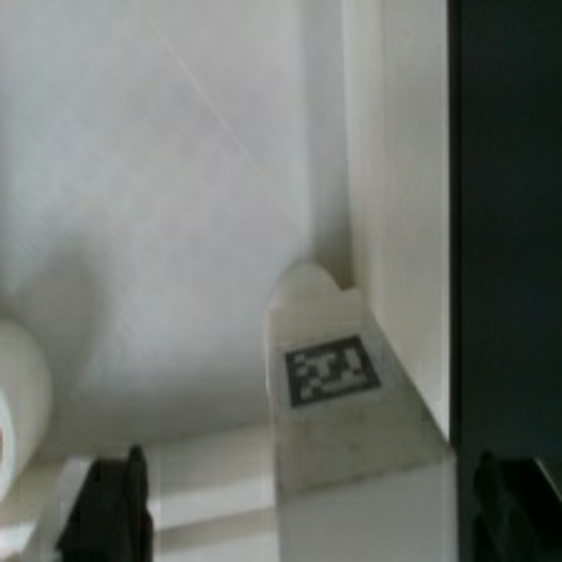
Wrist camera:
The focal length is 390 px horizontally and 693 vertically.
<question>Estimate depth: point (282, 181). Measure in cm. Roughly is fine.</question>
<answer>15 cm</answer>
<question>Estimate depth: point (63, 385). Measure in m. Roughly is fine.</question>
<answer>0.15 m</answer>
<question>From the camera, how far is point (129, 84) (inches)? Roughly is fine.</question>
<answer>5 in</answer>
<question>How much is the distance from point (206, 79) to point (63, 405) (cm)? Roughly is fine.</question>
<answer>9 cm</answer>
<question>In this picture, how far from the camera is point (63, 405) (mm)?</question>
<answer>148 mm</answer>
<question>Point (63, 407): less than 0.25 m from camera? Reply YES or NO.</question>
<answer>YES</answer>
